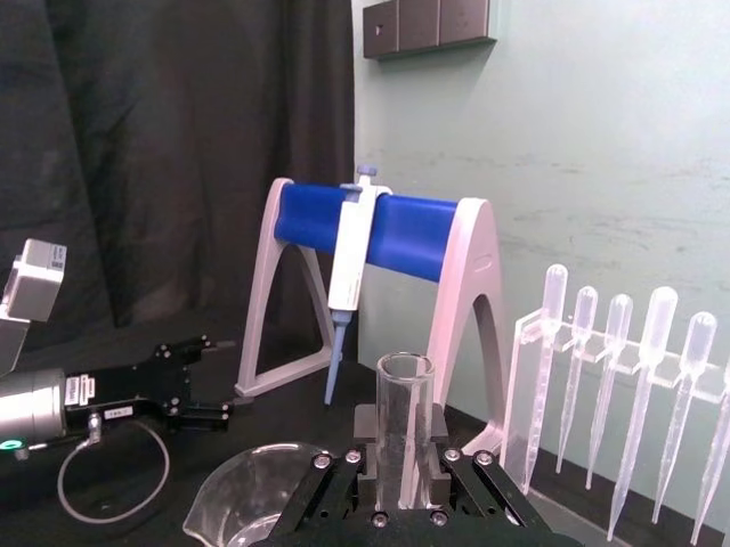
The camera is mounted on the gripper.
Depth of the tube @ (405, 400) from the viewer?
13.6 cm.
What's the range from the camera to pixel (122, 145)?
72.2 cm.
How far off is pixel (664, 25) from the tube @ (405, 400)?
66.9 cm.
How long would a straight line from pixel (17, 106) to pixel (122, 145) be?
14.1 cm.
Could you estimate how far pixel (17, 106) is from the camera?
60.9 cm.
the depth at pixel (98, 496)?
42.2 cm.
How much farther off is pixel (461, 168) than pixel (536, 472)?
37.9 cm.
